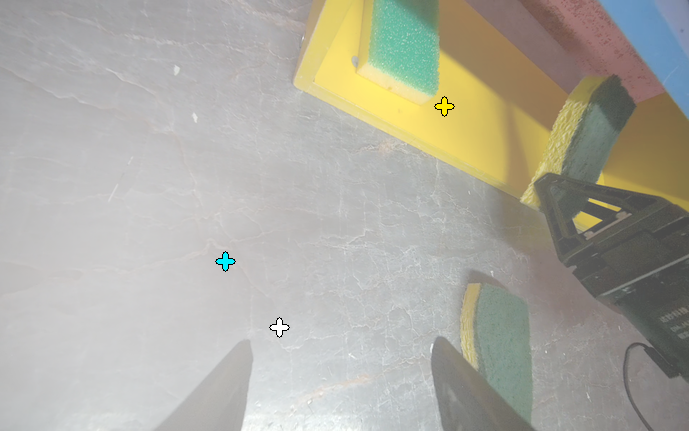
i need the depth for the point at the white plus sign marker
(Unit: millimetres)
149 mm
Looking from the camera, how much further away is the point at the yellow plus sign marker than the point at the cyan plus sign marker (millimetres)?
96 mm
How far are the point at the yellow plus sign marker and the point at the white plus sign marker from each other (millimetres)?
233 mm
